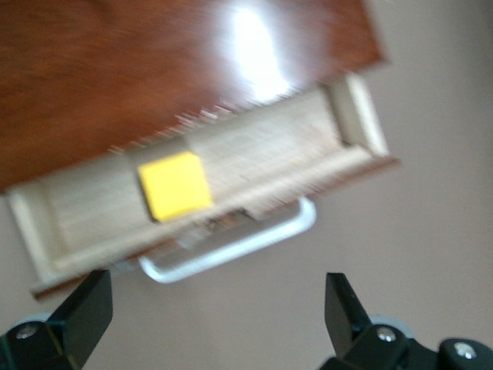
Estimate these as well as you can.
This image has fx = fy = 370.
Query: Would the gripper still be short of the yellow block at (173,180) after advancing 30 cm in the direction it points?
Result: no
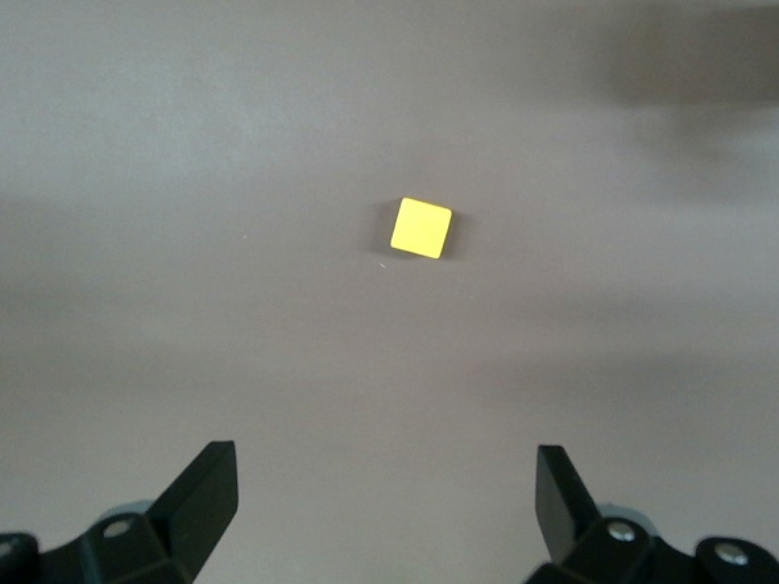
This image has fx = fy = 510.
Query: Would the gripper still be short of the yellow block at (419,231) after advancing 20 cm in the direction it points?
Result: yes
